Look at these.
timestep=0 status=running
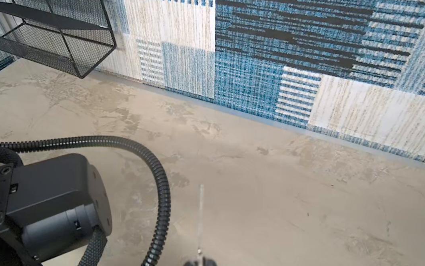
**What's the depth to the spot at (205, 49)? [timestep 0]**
~0.560 meters.

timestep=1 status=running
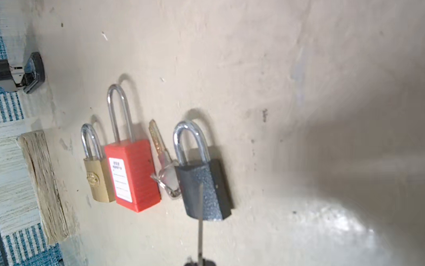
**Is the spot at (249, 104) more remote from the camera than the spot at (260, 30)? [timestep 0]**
Yes.

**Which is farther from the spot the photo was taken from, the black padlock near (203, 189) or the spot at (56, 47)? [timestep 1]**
The spot at (56, 47).

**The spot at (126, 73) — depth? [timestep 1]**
~0.197 meters.

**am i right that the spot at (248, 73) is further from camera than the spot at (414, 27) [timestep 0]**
Yes.

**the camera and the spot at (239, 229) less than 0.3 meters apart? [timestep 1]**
Yes.

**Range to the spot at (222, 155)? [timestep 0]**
~0.505 meters.

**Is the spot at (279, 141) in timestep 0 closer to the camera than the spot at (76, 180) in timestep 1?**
No.

